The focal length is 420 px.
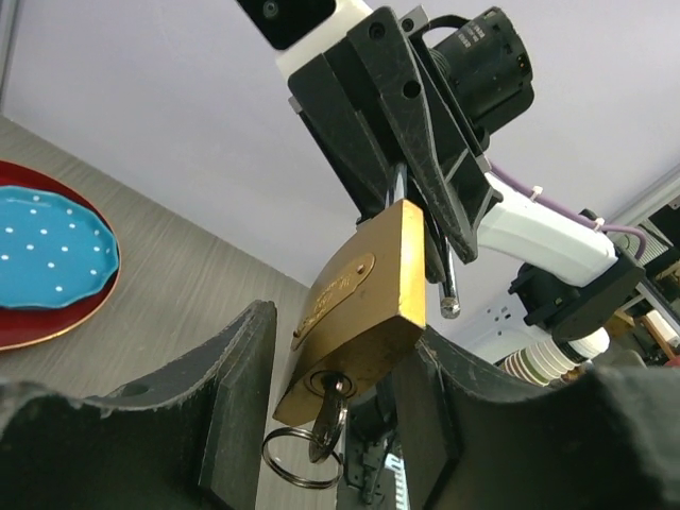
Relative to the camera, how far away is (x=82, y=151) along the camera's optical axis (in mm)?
724

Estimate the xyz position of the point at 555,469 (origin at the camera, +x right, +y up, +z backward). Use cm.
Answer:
(2.1, -2.1, -4.1)

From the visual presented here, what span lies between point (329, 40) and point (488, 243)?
0.802ft

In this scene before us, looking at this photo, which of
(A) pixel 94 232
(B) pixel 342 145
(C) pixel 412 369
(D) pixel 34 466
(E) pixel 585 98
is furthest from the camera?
(E) pixel 585 98

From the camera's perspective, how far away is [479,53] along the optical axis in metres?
0.251

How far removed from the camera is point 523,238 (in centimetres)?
37.8

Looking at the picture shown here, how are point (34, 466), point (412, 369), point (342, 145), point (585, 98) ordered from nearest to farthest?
point (34, 466)
point (412, 369)
point (342, 145)
point (585, 98)

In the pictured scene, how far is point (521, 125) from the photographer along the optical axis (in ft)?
2.216

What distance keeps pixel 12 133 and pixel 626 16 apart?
3.055ft

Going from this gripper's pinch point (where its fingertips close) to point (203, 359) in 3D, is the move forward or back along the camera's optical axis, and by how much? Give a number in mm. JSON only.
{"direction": "back", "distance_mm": 59}

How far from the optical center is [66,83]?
67.0 centimetres

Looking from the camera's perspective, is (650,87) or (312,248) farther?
(312,248)

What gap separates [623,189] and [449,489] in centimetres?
83.6

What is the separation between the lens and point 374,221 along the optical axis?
142 millimetres

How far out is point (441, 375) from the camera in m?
0.080

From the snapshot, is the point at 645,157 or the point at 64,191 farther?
the point at 645,157

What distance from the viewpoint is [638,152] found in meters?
0.692

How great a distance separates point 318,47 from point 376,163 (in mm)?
79

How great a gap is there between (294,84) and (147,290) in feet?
1.648

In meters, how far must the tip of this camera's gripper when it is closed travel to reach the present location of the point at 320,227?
0.671

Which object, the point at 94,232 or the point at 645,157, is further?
the point at 645,157

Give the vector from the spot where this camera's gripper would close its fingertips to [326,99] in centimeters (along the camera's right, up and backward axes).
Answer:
(-0.3, 9.3, -4.7)

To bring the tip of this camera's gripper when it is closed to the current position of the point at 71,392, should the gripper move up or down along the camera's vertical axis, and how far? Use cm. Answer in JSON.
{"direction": "down", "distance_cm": 13.3}

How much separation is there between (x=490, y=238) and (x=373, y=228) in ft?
0.887

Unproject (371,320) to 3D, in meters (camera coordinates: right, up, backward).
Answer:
(0.008, -0.016, -0.107)

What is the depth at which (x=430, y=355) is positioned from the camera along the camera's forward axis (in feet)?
0.305

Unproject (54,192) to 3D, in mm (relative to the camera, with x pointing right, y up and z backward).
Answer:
(-408, 92, -588)
